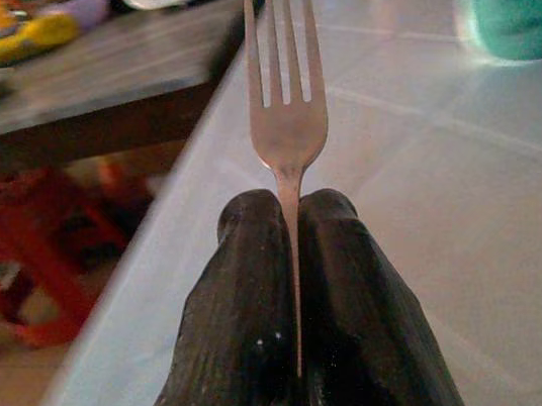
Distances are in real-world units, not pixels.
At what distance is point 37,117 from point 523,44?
1.732 ft

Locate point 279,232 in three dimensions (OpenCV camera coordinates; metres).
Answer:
(0.002, 0.005, 0.075)

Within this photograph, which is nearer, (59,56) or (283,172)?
(283,172)

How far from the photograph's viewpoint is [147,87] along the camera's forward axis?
0.48 meters

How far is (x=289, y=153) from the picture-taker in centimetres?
11.2

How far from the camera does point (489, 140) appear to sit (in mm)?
233

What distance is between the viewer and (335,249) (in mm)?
72

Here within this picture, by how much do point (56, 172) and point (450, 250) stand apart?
1047mm

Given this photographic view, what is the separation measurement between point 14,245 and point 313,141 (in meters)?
1.02

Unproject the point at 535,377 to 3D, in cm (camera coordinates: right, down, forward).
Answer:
(8.4, 5.5, 13.5)

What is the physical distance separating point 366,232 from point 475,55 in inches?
11.91

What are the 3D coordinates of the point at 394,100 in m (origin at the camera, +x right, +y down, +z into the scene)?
(0.090, -0.075, 0.297)

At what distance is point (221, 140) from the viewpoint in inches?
12.58

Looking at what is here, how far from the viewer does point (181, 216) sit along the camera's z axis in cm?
25.4

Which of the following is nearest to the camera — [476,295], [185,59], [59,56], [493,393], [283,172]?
[283,172]

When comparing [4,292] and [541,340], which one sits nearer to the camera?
[541,340]

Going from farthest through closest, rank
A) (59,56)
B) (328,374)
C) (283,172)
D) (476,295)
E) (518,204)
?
(59,56) → (518,204) → (476,295) → (283,172) → (328,374)

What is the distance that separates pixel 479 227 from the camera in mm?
187

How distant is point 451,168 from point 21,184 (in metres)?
1.01

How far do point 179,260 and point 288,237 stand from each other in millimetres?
155

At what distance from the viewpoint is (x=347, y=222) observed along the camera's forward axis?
3.09 inches

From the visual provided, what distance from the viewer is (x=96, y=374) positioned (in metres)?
0.18
